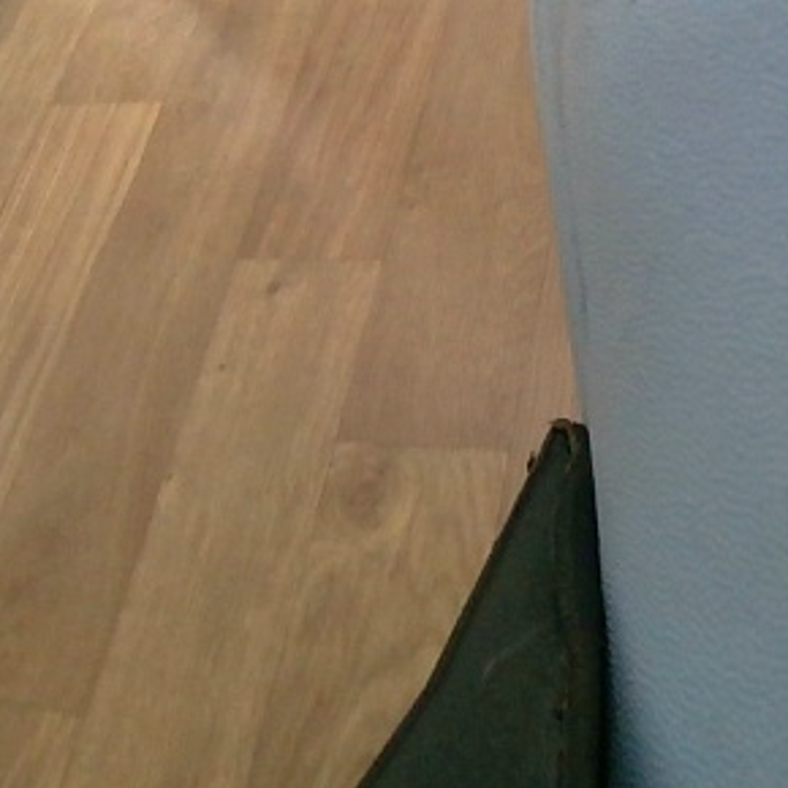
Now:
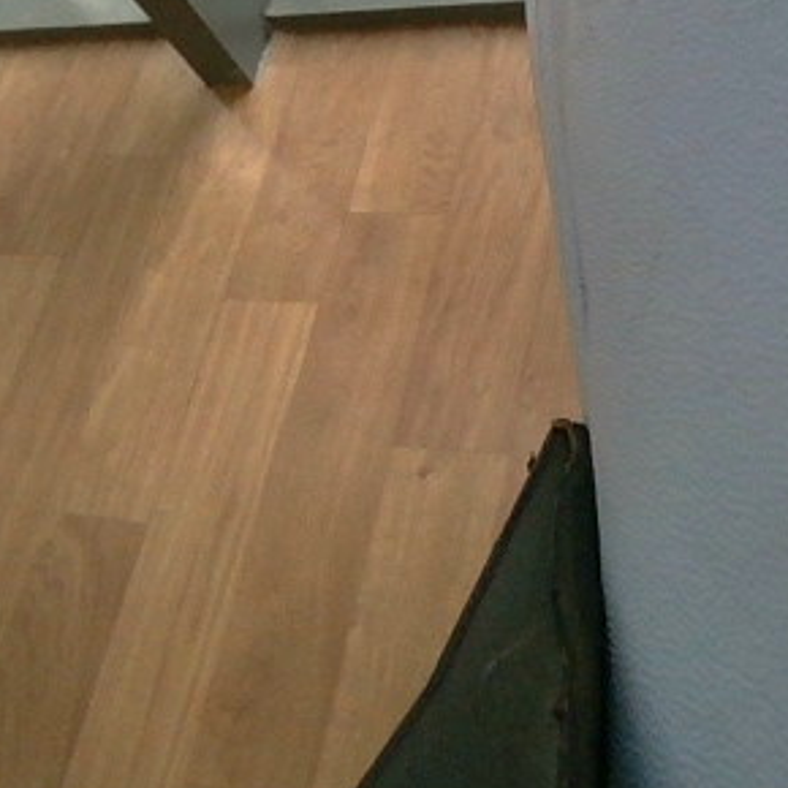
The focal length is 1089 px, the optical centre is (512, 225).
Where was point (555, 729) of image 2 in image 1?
on the gripper
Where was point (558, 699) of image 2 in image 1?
on the gripper
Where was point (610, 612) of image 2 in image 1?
on the gripper
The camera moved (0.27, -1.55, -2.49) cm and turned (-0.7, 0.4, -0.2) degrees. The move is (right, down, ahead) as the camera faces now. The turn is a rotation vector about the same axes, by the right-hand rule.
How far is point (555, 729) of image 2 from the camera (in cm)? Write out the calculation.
Same point in image 1: it moves with the camera, so can't triangulate
Estimated depth ≈ 6.3 cm
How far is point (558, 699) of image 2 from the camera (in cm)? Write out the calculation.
Same point in image 1: it moves with the camera, so can't triangulate
Estimated depth ≈ 6.6 cm
